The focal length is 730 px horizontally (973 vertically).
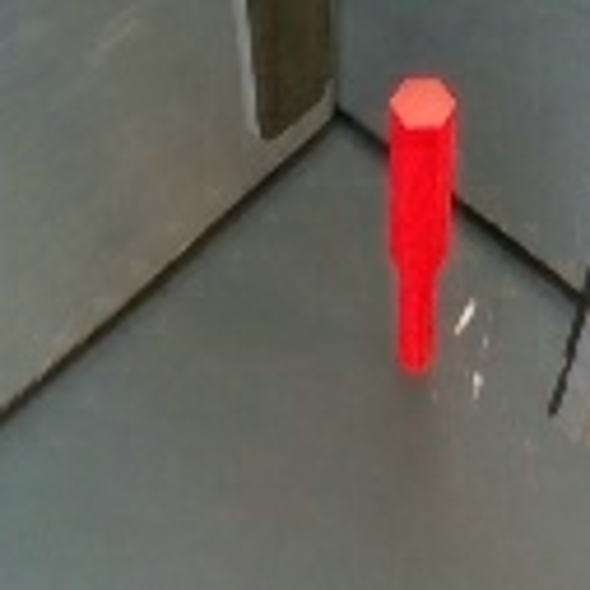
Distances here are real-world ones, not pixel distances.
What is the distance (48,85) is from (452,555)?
0.226m

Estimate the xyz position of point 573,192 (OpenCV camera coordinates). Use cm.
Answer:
(12.7, -3.5, 32.4)

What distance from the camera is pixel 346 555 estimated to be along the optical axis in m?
0.271

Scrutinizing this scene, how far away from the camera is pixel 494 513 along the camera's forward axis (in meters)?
0.274

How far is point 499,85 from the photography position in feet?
1.147

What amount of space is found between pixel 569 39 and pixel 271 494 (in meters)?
0.205

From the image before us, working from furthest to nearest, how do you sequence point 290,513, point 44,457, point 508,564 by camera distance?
point 44,457 > point 290,513 > point 508,564

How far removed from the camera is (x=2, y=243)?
1.050ft

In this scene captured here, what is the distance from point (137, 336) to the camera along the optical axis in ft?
1.114

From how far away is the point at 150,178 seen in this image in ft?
1.149

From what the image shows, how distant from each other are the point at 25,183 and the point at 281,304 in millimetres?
115

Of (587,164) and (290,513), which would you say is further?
(587,164)

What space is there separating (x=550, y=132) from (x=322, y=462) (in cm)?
15.7

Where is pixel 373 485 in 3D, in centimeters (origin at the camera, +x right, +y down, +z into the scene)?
(3.2, 5.7, 28.6)

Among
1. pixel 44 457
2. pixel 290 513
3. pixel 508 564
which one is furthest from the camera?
pixel 44 457

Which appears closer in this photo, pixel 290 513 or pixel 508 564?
pixel 508 564

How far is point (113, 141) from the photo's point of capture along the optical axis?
1.127ft

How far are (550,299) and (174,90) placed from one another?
7.54 inches

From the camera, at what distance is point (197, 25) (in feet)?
1.201

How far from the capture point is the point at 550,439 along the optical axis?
289 millimetres

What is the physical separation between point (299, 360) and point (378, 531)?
0.242 ft

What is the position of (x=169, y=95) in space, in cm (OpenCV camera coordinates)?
(-5.8, -7.0, 35.7)

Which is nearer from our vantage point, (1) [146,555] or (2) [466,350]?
(1) [146,555]
